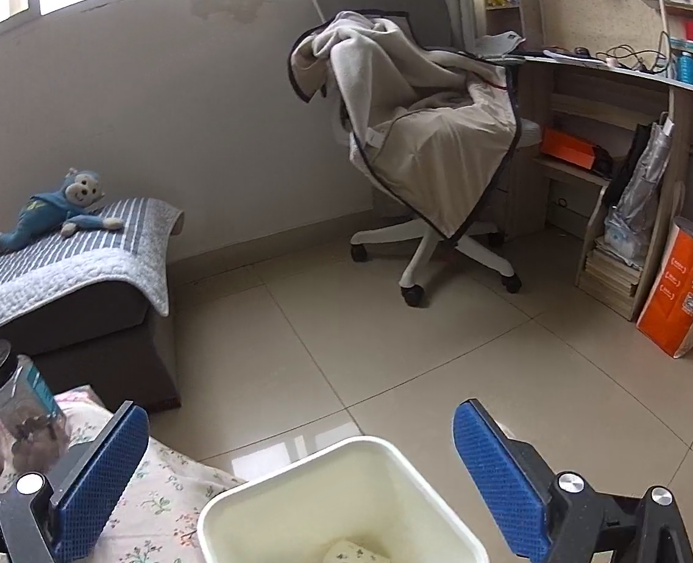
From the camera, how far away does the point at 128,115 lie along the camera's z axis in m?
0.935

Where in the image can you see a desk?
(626, 105)

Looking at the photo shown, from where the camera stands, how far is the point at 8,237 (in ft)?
2.174

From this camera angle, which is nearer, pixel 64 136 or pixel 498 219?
pixel 64 136

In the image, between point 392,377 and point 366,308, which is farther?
point 366,308

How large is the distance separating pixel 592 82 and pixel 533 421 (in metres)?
1.178

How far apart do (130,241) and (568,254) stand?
142.2 cm

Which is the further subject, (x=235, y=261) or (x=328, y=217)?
(x=328, y=217)

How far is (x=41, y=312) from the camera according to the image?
1.643 ft

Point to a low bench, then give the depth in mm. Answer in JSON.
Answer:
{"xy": [132, 352], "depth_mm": 633}

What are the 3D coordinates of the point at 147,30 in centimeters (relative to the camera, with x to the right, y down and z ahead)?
(-57.4, -78.6, 84.4)

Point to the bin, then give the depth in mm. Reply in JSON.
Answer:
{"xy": [477, 559], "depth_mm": 252}

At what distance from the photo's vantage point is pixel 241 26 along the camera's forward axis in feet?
3.191

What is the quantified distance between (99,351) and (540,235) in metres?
1.547

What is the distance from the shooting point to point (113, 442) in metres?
0.078

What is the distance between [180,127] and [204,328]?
2.089 ft

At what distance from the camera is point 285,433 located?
27.70 inches

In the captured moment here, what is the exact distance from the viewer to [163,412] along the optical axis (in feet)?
2.440

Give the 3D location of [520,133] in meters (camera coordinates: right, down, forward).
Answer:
(0.439, -0.368, 0.813)

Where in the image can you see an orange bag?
(687,300)

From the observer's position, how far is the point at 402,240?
1252mm
